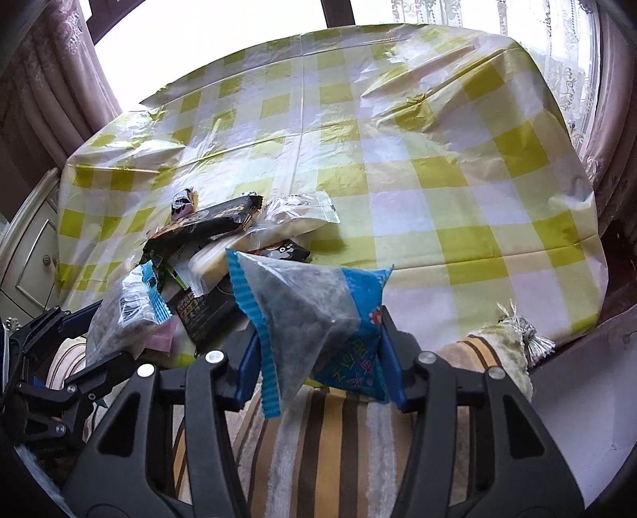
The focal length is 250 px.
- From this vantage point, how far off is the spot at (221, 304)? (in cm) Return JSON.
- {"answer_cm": 18.2}
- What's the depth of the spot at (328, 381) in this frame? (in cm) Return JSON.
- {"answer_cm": 10.2}
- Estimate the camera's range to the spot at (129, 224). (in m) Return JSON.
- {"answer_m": 0.333}
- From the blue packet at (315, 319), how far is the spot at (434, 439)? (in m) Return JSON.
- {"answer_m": 0.063}
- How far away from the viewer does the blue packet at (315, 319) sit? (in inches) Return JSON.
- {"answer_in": 3.7}
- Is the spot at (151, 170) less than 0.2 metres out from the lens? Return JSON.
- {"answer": false}
